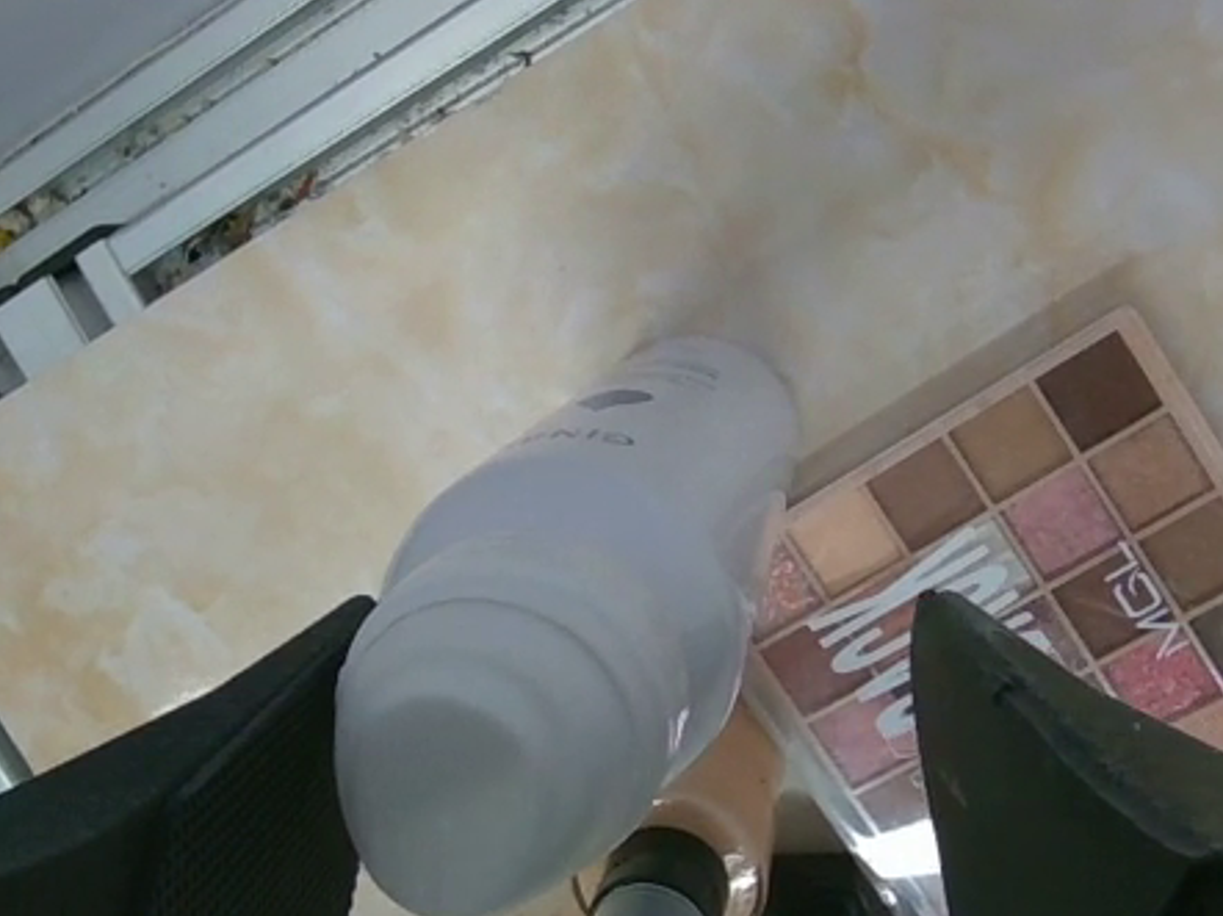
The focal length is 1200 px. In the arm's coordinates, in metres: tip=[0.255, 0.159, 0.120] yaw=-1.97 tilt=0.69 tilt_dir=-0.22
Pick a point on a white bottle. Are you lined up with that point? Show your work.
White bottle: pixel (538, 682)
Spot straight below the gripper: (650, 623)
Offset right in the image ≈ -0.004 m
Offset up in the image ≈ 0.007 m (as if seen from straight overhead; perspective puts the point's pixel below the landing spot)
Image right, in the arm's axes = (cos(yaw), sin(yaw)) = (cos(-1.97), sin(-1.97)) = (-0.389, -0.921)
Image up, in the arm's axes = (-sin(yaw), cos(yaw)) = (0.921, -0.389)
Move = offset right × image right + offset up × image up = -0.004 × (-0.389, -0.921) + 0.007 × (0.921, -0.389) = (0.008, 0.001) m
New position = tip + move = (0.255, 0.159) + (0.008, 0.001) = (0.263, 0.160) m
Distance to move = √(0.008² + 0.001²) = 0.008 m
Lined up (within 0.02 m)? 0.008 < 0.02, so yes
